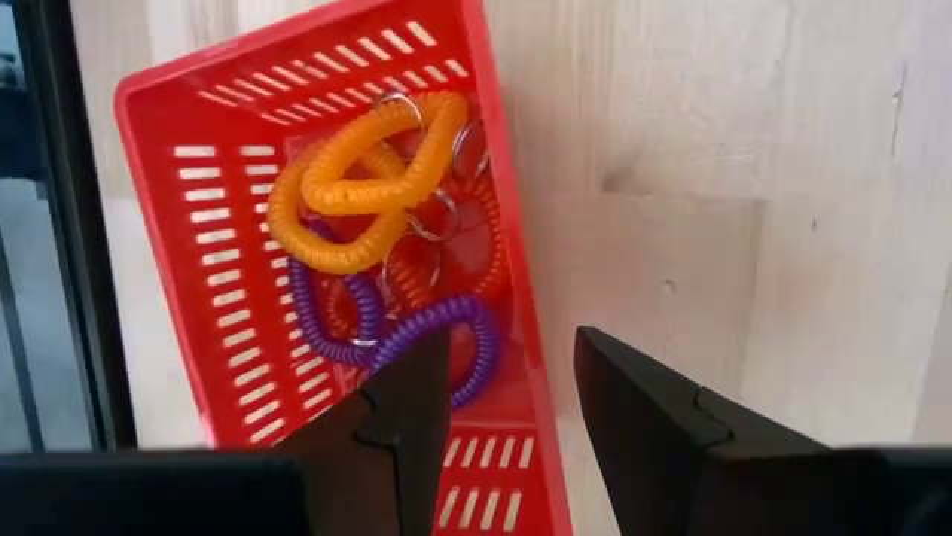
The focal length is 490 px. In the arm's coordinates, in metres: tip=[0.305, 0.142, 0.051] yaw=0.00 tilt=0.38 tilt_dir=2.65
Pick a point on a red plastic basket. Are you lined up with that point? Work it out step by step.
Red plastic basket: pixel (195, 268)
Where the gripper would land: (521, 347)
Error right in the picture ~ -0.107 m
Error up in the picture ~ 0.009 m
Picture right, in the arm's axes = (cos(yaw), sin(yaw)) = (cos(0.00), sin(0.00)) = (1.000, 0.000)
Picture up, in the arm's axes = (-sin(yaw), cos(yaw)) = (0.000, 1.000)
Move = error right * picture right + error up * picture up = -0.107 * (1.000, 0.000) + 0.009 * (0.000, 1.000) = (-0.107, 0.009) m
Goal = tip + move = (0.305, 0.142) + (-0.107, 0.009) = (0.198, 0.151) m
Length of the move = sqrt((-0.107)**2 + 0.009**2) = 0.107 m
Lined up (within 0.02 m)? 0.107 >= 0.02, so no
